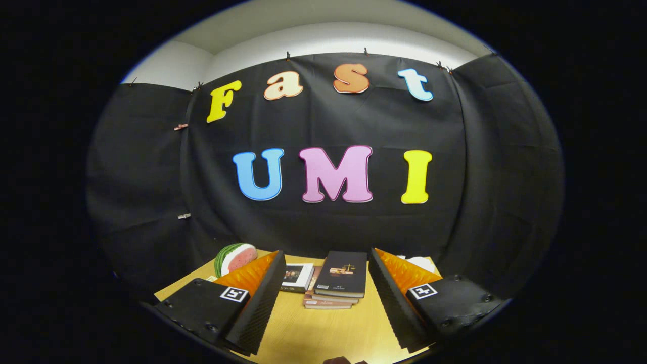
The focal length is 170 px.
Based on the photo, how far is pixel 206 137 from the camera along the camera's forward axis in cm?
89.8

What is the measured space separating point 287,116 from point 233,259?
2.913 feet

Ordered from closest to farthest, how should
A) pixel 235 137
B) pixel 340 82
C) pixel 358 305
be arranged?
pixel 358 305 → pixel 340 82 → pixel 235 137

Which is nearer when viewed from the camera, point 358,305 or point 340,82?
point 358,305

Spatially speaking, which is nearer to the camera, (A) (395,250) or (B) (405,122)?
(B) (405,122)

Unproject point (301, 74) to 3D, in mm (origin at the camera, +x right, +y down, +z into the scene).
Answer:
(-165, -803, 772)

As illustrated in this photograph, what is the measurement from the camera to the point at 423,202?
0.827 meters

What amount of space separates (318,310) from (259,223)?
27.47 inches

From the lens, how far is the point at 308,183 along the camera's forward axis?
87.2 cm

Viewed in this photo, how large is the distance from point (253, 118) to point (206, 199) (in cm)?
74.5

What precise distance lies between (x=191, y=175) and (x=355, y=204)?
120.0cm

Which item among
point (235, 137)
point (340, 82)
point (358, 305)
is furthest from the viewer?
point (235, 137)

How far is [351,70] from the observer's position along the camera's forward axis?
746mm

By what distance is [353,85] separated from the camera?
0.769m

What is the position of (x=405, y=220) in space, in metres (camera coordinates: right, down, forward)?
(0.432, 0.208, 0.852)

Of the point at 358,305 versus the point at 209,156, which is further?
the point at 209,156

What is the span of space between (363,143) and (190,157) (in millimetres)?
1236

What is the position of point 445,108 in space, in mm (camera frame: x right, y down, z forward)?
(727, -567, 721)

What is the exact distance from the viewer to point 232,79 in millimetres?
806

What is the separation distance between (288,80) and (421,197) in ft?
3.669

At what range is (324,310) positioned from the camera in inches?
16.86

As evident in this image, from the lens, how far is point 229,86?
2.671 ft

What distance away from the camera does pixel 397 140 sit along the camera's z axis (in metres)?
0.791
